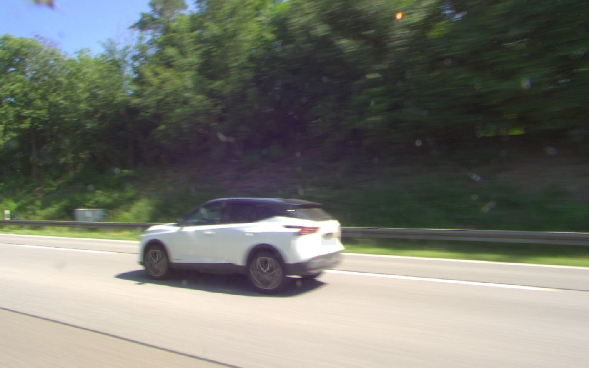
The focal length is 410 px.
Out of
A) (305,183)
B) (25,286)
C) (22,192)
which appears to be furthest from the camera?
(22,192)

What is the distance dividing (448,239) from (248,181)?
14.2m

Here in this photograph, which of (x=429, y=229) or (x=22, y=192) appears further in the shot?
(x=22, y=192)

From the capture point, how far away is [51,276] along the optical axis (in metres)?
8.27

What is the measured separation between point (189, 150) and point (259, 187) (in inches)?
516

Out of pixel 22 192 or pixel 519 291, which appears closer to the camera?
pixel 519 291

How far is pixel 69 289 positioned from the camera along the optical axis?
6.96m

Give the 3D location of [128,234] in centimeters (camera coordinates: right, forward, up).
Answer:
(-804, 1918, -236)

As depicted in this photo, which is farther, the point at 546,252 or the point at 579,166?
the point at 579,166

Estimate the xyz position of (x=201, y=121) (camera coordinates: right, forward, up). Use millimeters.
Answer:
(-6492, 28264, 4175)

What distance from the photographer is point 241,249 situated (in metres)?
7.13

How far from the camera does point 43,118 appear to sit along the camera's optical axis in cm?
3979

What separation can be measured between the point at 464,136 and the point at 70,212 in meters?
26.2

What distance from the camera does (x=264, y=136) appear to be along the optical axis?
96.7ft

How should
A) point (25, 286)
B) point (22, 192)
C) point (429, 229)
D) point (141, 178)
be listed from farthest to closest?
point (22, 192) → point (141, 178) → point (429, 229) → point (25, 286)

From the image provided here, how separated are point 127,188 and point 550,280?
2620 cm

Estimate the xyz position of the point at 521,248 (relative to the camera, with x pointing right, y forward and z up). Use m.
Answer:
(7.39, 13.85, -2.03)

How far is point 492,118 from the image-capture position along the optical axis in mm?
19528

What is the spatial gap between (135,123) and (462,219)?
25.5 metres

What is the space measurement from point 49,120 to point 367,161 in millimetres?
33203

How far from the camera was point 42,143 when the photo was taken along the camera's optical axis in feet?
140

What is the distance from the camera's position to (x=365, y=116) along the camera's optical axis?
21.5m

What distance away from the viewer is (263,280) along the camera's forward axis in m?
8.11
